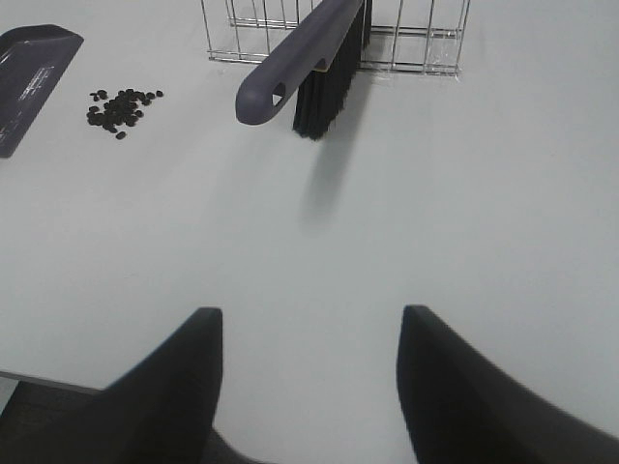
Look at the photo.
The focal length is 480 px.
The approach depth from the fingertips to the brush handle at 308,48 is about 0.286 meters.
